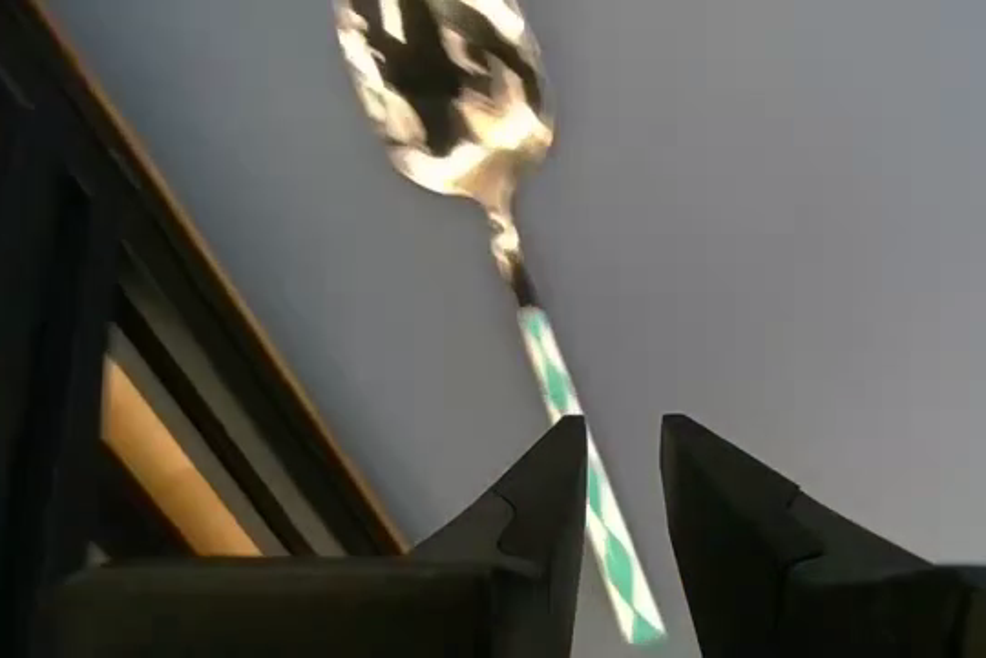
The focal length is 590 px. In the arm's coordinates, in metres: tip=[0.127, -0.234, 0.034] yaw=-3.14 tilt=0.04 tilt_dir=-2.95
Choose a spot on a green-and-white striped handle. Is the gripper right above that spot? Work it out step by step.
Green-and-white striped handle: pixel (557, 388)
Going straight down, the gripper lands at: (601, 365)
Error right in the image ≈ -0.011 m
Error up in the image ≈ -0.006 m
Image right, in the arm's axes = (cos(yaw), sin(yaw)) = (cos(-3.14), sin(-3.14)) = (-1.000, -0.002)
Image up, in the arm's axes = (-sin(yaw), cos(yaw)) = (0.002, -1.000)
Move = error right * image right + error up * image up = -0.011 * (-1.000, -0.002) + (-0.006) * (0.002, -1.000) = (0.011, 0.006) m
Goal = tip + move = (0.127, -0.234) + (0.011, 0.006) = (0.138, -0.228) m
Distance to move = sqrt(0.011^2 + 0.006^2) = 0.013 m
Lined up (within 0.02 m)? 0.013 < 0.02, so yes
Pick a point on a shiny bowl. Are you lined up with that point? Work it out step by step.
Shiny bowl: pixel (446, 92)
Going straight down, the gripper lands at: (601, 365)
Error right in the image ≈ -0.033 m
Error up in the image ≈ 0.062 m
Image right, in the arm's axes = (cos(yaw), sin(yaw)) = (cos(-3.14), sin(-3.14)) = (-1.000, -0.002)
Image up, in the arm's axes = (-sin(yaw), cos(yaw)) = (0.002, -1.000)
Move = error right * image right + error up * image up = -0.033 * (-1.000, -0.002) + 0.062 * (0.002, -1.000) = (0.033, -0.062) m
Goal = tip + move = (0.127, -0.234) + (0.033, -0.062) = (0.160, -0.296) m
Distance to move = sqrt(0.033^2 + (-0.062)^2) = 0.070 m
Lined up (within 0.02 m)? 0.070 >= 0.02, so no
